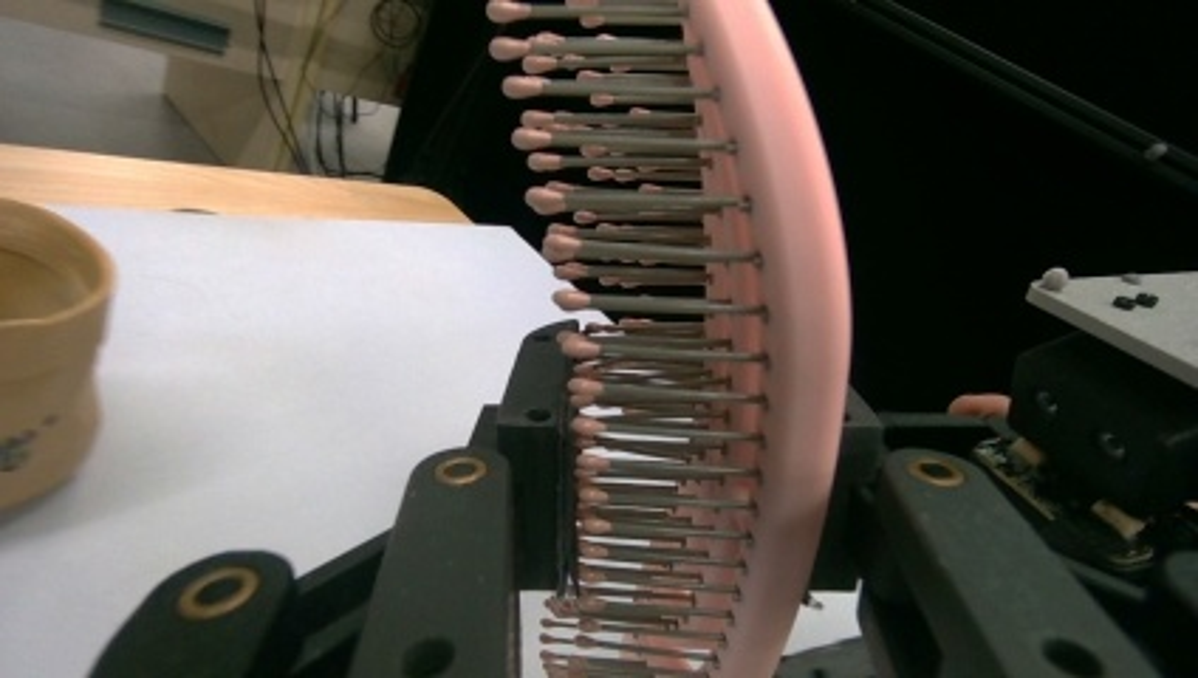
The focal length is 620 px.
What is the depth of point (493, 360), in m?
0.388
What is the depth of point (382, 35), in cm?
149.0
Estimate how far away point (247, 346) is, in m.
0.296
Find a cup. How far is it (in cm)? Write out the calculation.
Location: (55, 264)
Endpoints: (57, 216), (57, 484)
Size in pixels = 484 - 216 = 268 px
Physical size: about 8.5 cm
Depth = focal length * physical size / size in pixels = 620 * 8.5 / 268 = 19.7 cm
